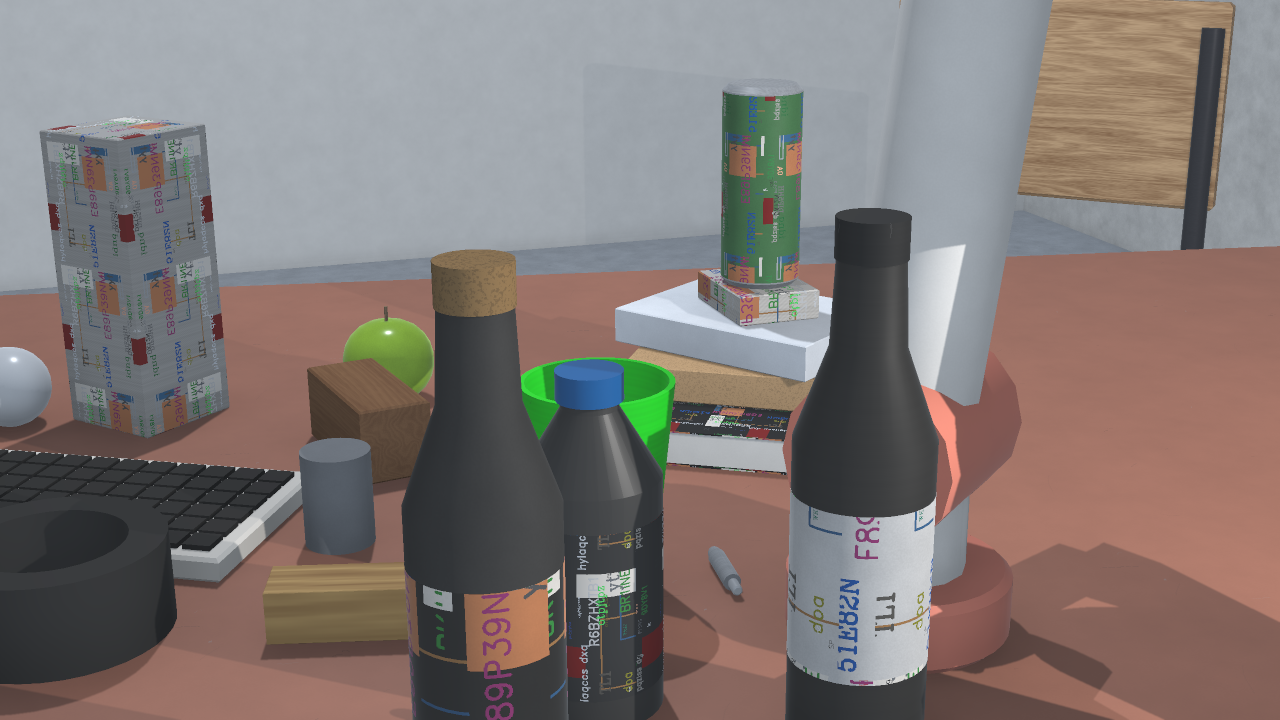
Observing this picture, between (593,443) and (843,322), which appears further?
(593,443)

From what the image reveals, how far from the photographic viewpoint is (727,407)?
1.05m

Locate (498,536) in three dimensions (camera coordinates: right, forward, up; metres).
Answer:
(-0.050, 0.570, -0.063)

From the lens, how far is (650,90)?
4.37 metres

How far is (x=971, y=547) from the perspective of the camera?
2.644 ft

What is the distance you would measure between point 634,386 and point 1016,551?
0.764ft

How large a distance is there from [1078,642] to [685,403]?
34.7cm

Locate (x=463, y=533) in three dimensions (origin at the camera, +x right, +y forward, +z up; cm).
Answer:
(-6.2, 56.9, -6.1)

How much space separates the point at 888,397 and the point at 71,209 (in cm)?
63.4

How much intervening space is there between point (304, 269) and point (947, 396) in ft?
11.86

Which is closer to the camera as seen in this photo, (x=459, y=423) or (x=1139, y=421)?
(x=459, y=423)

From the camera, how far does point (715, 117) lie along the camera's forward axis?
14.585 feet

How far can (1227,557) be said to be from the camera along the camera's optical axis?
2.874 ft

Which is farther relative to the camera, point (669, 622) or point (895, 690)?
point (669, 622)

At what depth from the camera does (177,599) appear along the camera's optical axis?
2.737 feet

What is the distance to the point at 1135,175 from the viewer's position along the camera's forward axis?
2.05 m

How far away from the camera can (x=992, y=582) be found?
2.516 ft
